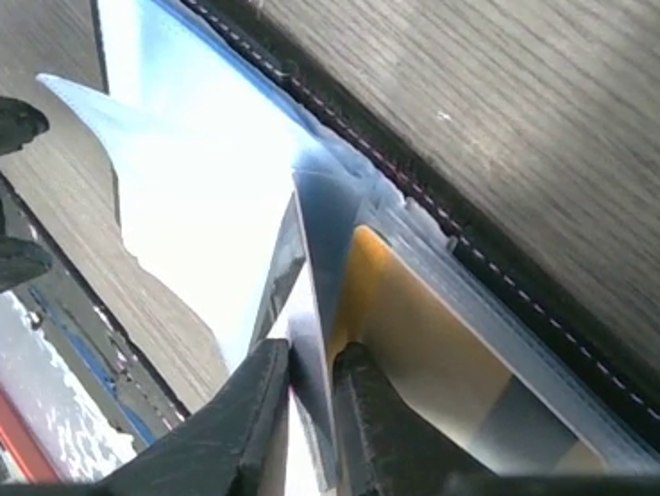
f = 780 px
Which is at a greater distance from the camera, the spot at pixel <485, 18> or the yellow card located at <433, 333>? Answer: the yellow card located at <433, 333>
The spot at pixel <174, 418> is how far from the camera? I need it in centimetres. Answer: 31.6 centimetres
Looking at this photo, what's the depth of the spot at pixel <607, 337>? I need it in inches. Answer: 4.3 inches
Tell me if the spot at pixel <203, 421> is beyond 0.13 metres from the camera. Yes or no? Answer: no
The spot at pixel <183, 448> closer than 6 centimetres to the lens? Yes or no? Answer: no
